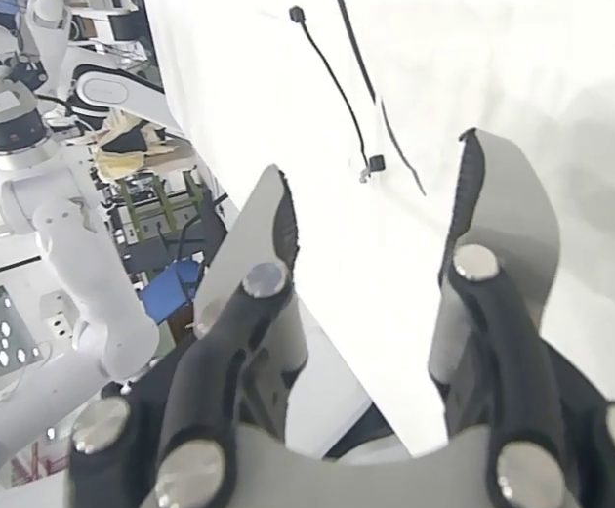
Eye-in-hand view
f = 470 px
Comparing the surface at [364, 406] with the surface at [518, 298], the nearer to the camera is the surface at [518, 298].
Between the surface at [490, 363] and the surface at [6, 358], the nearer to the camera turns out to be the surface at [490, 363].
Along the camera's viewing axis, the surface at [517, 382] is 6.6 centimetres out.
In terms of distance to the camera, between the surface at [170, 288] and the surface at [213, 356] the larger belongs to the surface at [170, 288].
A string stretched from the surface at [490, 363] to the surface at [364, 406] would measure 56.0 centimetres.
